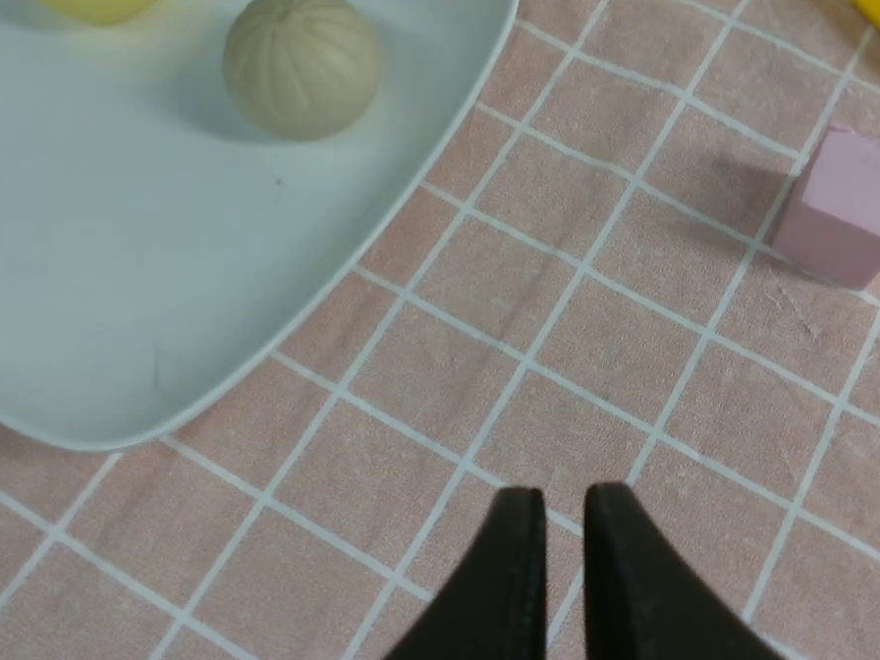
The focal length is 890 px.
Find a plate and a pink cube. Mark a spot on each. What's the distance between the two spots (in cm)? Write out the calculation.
Plate: at (119, 239), depth ≈ 30.9 cm
Pink cube: at (852, 204), depth ≈ 28.3 cm
Difference across the image ≈ 24.4 cm
Depth difference = 30.9 − 28.3 = 2.6 cm
Straight-line distance = √(difference across the image² + depth difference²) = √(24.4² + 2.6²) = 24.5 cm
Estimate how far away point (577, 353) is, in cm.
30.0
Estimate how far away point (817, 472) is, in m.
0.287
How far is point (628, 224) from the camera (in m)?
0.319
